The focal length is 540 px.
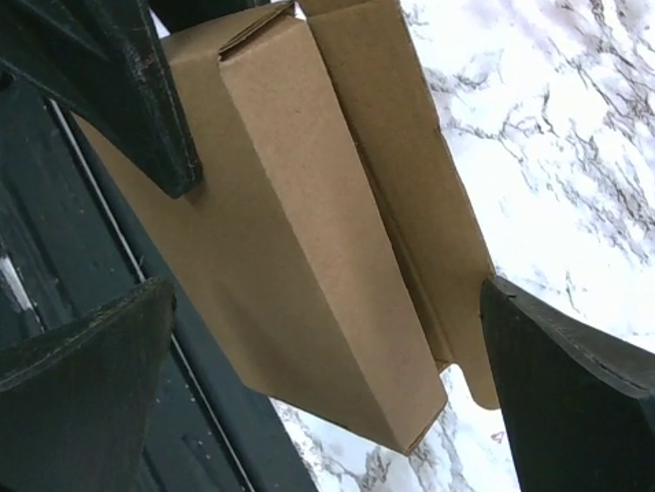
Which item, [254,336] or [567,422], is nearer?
[567,422]

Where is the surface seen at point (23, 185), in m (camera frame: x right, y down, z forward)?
(-0.190, -0.038, 0.339)

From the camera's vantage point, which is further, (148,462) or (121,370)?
(148,462)

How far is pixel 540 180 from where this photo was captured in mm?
330

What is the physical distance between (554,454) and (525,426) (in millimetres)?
16

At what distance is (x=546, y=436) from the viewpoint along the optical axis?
3.97 inches

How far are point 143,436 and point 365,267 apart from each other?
6.6 cm

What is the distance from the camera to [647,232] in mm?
326

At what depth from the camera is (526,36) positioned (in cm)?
33.6

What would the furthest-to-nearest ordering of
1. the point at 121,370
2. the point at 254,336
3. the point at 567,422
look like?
1. the point at 254,336
2. the point at 121,370
3. the point at 567,422

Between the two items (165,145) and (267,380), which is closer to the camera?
(165,145)

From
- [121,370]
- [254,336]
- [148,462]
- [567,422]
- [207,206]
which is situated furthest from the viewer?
[148,462]

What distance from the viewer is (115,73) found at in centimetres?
11.5

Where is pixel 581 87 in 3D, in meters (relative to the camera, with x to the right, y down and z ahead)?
(0.163, -0.102, 0.333)

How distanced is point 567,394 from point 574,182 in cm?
27.4

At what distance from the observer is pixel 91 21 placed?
0.11m

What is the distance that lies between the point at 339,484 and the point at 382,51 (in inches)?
10.97

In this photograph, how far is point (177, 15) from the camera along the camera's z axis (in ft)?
0.47

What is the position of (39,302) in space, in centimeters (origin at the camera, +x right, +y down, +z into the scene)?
(-17.5, 3.4, 33.3)

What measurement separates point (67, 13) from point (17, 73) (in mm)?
26

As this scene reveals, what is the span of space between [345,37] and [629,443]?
0.293ft

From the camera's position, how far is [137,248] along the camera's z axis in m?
0.34

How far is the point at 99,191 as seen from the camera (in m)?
0.34
